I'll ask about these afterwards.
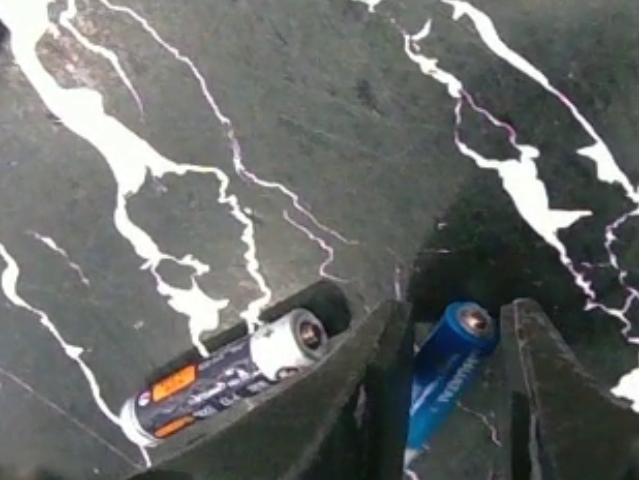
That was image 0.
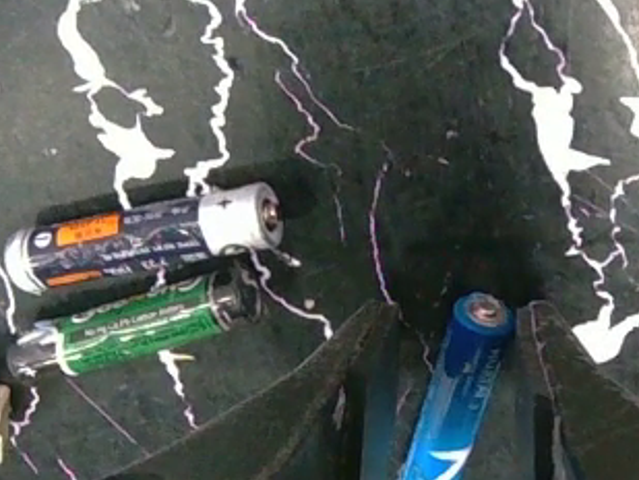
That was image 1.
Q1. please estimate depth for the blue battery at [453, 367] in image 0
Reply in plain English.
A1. That's 0.150 m.

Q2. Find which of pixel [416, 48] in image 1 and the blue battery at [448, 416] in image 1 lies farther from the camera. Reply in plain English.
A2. It's the blue battery at [448, 416] in image 1.

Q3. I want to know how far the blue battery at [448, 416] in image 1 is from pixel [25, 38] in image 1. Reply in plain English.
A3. Somewhere around 0.087 m.

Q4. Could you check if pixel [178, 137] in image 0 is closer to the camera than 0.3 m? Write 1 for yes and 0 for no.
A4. 1

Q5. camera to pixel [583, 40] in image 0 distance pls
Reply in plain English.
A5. About 0.127 m.

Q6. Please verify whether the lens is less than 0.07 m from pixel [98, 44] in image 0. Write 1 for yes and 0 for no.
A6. 0

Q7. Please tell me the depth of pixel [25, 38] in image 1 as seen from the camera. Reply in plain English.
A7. It's roughly 0.139 m from the lens.

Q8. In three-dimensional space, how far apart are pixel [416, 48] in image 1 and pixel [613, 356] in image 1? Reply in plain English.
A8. Looks like 0.064 m.

